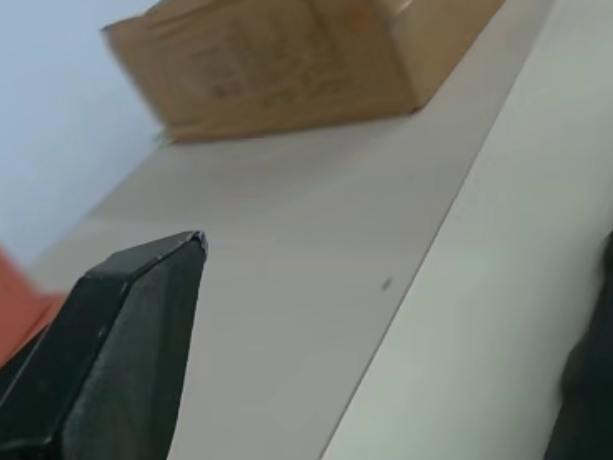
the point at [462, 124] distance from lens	0.424 metres
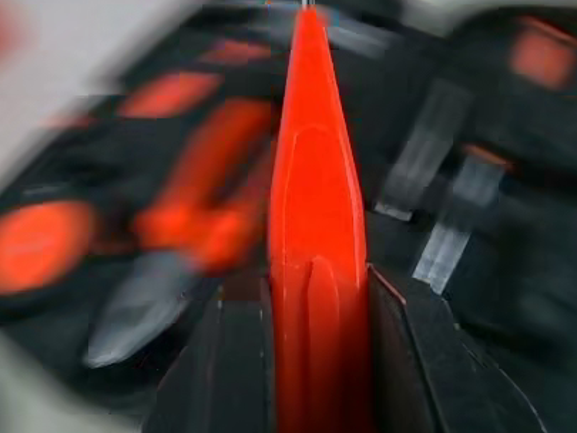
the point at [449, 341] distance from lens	0.069 metres
